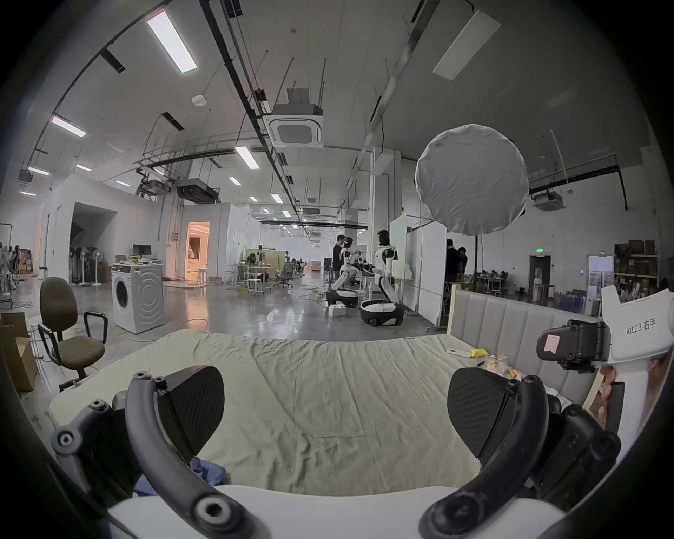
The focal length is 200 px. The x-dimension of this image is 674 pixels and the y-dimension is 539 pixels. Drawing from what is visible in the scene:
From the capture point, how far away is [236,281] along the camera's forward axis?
6.596 meters

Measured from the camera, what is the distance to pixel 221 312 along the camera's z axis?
331.4 cm

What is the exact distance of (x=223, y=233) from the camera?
6493mm

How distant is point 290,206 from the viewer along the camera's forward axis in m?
8.082

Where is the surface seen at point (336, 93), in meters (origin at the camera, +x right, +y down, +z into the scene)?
(-0.023, -4.483, 3.771)

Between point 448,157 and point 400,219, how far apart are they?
3516mm

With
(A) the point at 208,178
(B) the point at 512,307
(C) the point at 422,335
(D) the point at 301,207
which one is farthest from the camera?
(D) the point at 301,207

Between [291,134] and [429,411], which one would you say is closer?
[429,411]

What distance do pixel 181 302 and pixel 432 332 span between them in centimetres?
500.9

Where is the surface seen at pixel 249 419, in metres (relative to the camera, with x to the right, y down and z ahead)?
(-0.276, 0.469, 0.475)

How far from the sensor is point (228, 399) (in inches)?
21.62

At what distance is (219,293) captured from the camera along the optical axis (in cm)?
493.4

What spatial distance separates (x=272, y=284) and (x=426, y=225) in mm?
5196

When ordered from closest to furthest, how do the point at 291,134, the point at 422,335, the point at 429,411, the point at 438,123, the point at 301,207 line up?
the point at 429,411
the point at 422,335
the point at 291,134
the point at 438,123
the point at 301,207

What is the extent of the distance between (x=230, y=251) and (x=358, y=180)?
5.724 meters

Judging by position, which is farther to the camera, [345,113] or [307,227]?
[307,227]

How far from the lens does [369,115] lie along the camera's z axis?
4494 millimetres

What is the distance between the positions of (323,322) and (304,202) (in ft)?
21.483

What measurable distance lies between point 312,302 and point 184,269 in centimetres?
531.4

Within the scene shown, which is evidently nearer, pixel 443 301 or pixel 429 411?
pixel 429 411

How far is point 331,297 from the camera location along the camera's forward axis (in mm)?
4269

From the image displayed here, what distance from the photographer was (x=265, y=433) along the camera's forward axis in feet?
1.410

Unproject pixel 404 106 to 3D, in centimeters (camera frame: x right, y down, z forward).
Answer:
(172.7, -420.2, 379.6)
